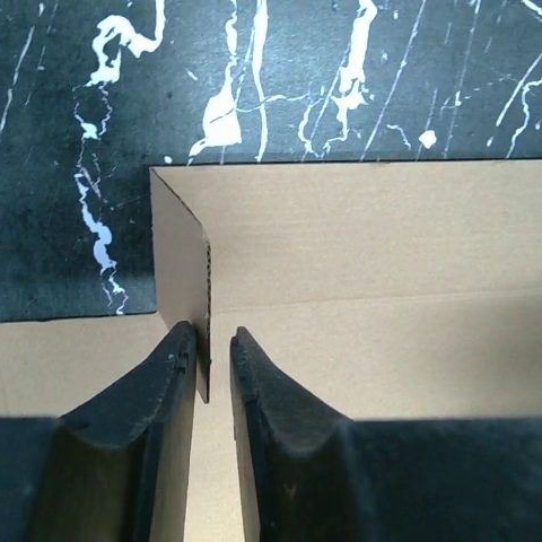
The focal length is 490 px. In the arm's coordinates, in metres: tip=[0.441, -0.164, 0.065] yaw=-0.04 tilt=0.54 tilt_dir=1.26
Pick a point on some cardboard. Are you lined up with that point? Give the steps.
Cardboard: at (442, 287)
Spot straight below the gripper: (194, 281)
Gap right in the picture: about 0.107 m
Gap up in the picture: about -0.009 m
Picture right, in the arm's axes = (cos(yaw), sin(yaw)) = (cos(-0.04), sin(-0.04)) = (0.999, -0.040)
Picture up, in the arm's axes = (-sin(yaw), cos(yaw)) = (0.040, 0.999)
Move = gap right * picture right + gap up * picture up = 0.107 * (0.999, -0.040) + (-0.009) * (0.040, 0.999) = (0.107, -0.013) m
New position = tip + move = (0.441, -0.164) + (0.107, -0.013) = (0.548, -0.177) m
Distance to move = sqrt(0.107^2 + (-0.013)^2) = 0.108 m
Lined up (within 0.02 m)? 0.108 >= 0.02, so no
